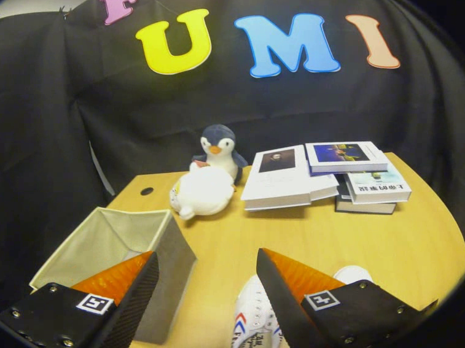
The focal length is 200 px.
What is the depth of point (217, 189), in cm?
51.3
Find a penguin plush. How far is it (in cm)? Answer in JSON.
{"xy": [218, 139], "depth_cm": 57.3}
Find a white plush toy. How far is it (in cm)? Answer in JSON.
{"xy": [202, 191], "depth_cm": 51.0}
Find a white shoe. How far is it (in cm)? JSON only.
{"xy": [352, 274], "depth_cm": 23.5}
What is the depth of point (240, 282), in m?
0.33
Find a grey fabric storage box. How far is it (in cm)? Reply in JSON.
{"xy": [117, 234], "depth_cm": 43.8}
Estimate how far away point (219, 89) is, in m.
0.71
